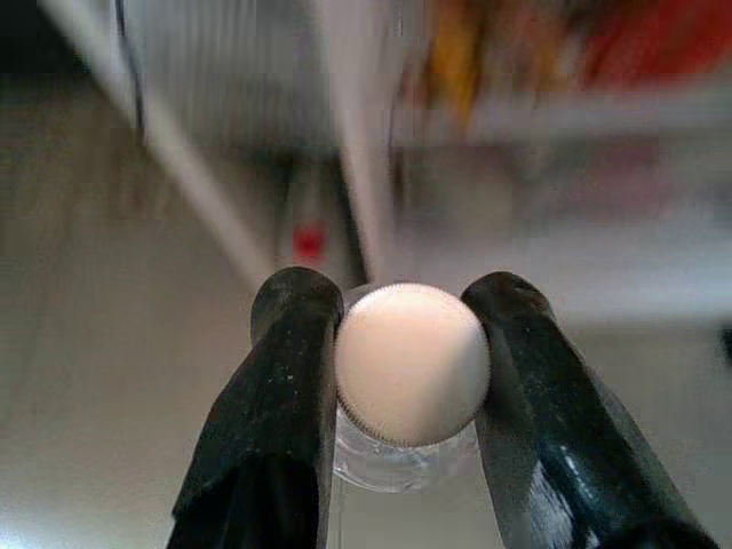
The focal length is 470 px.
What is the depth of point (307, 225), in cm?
58.4
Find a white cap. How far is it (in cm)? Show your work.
Location: (413, 363)
Opposite edges: (412, 284), (412, 445)
Apparent span = 445 − 284 = 161 px
True span ≈ 2.8 cm
Distance from the camera = focal length × true span / apparent span = 470 × 2.8 / 161 = 8.2 cm
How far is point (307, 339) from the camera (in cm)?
7.3
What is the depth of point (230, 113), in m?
0.30
